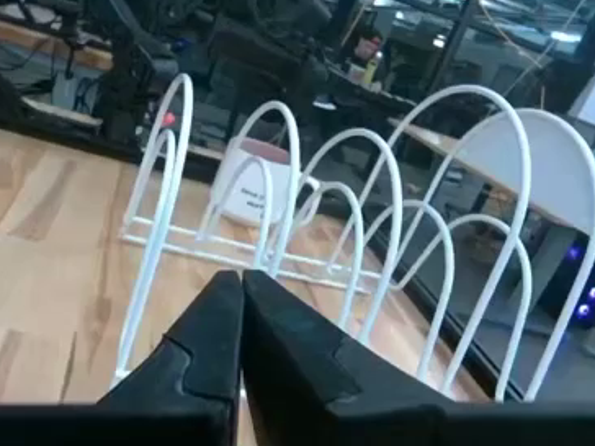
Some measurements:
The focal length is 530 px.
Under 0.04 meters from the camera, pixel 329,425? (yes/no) No
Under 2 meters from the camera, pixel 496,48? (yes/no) No
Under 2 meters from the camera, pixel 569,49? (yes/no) No
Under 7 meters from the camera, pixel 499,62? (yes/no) Yes
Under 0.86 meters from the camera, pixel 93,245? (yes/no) Yes
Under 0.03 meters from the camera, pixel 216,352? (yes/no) No
